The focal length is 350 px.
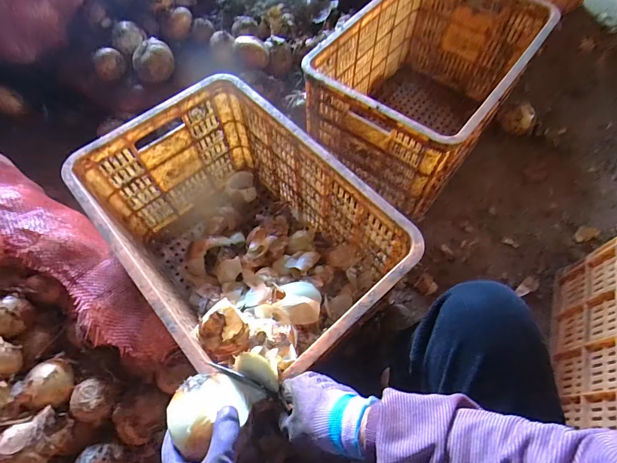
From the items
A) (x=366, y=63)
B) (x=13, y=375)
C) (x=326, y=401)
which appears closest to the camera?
(x=326, y=401)

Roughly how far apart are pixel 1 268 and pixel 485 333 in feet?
2.468

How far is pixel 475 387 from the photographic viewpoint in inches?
13.99

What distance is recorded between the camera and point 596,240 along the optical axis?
724 mm

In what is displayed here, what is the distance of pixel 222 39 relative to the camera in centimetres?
87.4

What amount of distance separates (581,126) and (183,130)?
2.863 ft

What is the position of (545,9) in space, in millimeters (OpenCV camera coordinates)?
(433, -405, 648)

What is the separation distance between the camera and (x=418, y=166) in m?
0.652

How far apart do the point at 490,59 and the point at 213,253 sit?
755 mm

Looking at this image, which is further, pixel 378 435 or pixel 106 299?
pixel 106 299

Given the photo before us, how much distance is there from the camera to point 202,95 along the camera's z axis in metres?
0.643

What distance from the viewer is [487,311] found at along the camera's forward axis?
1.216 ft

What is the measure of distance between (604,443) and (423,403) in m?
0.127

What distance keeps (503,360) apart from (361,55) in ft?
2.200

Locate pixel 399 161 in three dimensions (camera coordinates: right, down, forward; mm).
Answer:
(174, -134, 680)

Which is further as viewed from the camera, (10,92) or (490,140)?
(10,92)

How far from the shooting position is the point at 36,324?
622 millimetres

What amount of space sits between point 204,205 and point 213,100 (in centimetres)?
25.0

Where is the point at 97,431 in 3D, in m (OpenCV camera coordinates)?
(-0.357, 0.339, 0.600)

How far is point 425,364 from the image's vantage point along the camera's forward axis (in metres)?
0.405

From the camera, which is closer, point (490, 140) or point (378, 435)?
point (378, 435)

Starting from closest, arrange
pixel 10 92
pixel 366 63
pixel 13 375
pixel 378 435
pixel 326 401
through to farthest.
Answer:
pixel 378 435
pixel 326 401
pixel 13 375
pixel 366 63
pixel 10 92

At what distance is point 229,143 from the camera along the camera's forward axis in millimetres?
774
